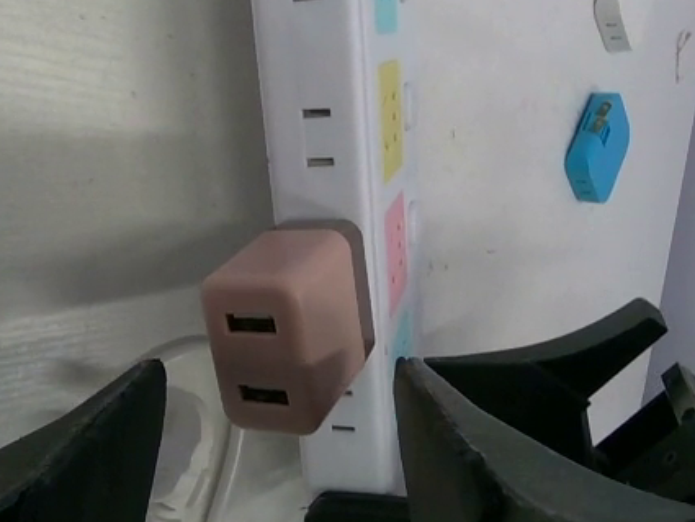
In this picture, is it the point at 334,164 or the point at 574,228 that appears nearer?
the point at 334,164

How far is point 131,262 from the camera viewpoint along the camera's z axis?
0.606 ft

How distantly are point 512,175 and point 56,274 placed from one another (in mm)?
265

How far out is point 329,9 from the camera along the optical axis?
156mm

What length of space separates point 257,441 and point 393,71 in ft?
0.47

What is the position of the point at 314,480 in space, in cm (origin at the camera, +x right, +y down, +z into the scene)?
(-1.1, 7.0, 20.4)

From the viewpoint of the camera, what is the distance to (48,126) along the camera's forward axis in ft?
0.52

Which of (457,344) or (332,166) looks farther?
(457,344)

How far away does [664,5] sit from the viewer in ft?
1.70

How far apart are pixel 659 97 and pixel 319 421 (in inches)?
20.26

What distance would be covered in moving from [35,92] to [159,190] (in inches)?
1.76

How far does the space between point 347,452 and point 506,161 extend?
21.3 centimetres

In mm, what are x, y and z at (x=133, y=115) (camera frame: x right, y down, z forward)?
(-60, -41, 177)

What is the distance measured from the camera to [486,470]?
0.08 meters

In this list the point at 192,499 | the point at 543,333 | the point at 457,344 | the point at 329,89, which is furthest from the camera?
the point at 543,333

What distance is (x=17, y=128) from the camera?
153mm

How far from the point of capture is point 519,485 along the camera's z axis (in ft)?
0.25

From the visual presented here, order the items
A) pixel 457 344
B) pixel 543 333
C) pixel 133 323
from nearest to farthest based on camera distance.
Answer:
pixel 133 323, pixel 457 344, pixel 543 333

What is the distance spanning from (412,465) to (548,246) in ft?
1.06

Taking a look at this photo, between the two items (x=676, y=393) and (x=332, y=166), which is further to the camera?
(x=676, y=393)

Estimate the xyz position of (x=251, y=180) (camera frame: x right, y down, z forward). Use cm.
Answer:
(-3.3, -2.7, 21.5)

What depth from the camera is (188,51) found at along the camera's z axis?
7.37 inches

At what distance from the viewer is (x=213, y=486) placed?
226 millimetres
